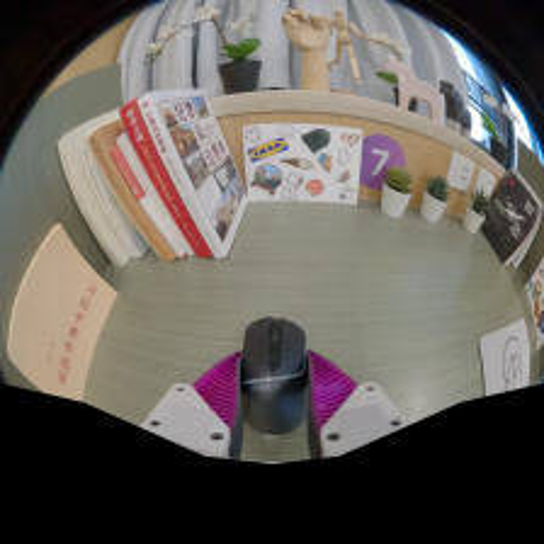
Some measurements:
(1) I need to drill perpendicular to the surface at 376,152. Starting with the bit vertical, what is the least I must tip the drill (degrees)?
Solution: Approximately 86 degrees.
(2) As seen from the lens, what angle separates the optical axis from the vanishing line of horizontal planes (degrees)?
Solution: Approximately 49 degrees.
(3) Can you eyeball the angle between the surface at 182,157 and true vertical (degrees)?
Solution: Approximately 13 degrees.
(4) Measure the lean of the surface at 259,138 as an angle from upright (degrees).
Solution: Approximately 11 degrees.
